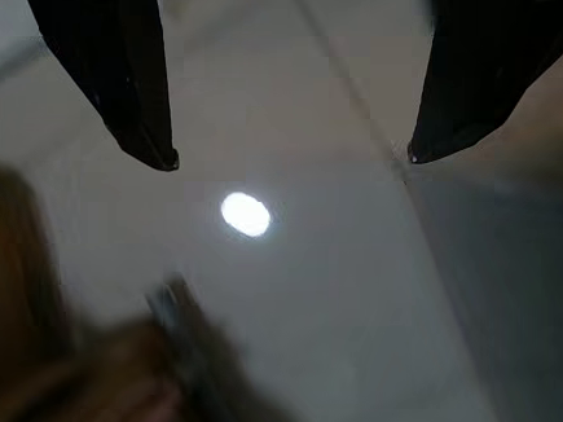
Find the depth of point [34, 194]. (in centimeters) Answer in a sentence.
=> Point [34, 194] has a depth from the camera of 77.0 centimeters.
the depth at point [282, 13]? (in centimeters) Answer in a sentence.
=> In this image, the depth of point [282, 13] is roughly 65.5 centimeters.
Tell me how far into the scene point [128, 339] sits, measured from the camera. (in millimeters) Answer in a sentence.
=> Point [128, 339] sits 708 millimeters from the camera.
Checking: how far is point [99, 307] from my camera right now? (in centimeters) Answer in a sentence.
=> Point [99, 307] is at a depth of 78.0 centimeters.
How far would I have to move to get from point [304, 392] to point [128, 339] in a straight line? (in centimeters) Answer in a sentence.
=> A string stretched from point [304, 392] to point [128, 339] would measure 28.7 centimeters.
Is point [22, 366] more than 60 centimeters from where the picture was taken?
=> Yep.
